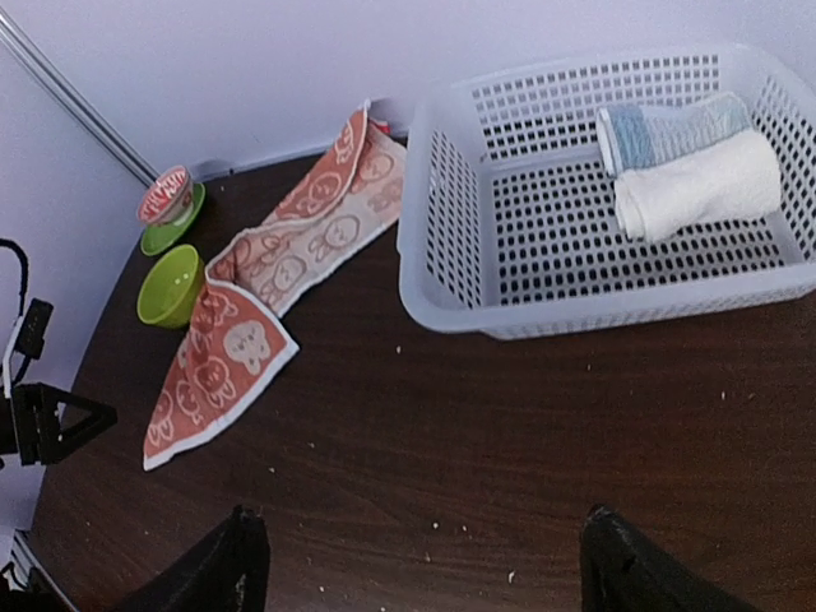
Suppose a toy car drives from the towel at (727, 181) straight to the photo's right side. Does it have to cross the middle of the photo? no
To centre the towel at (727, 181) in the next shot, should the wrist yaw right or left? right
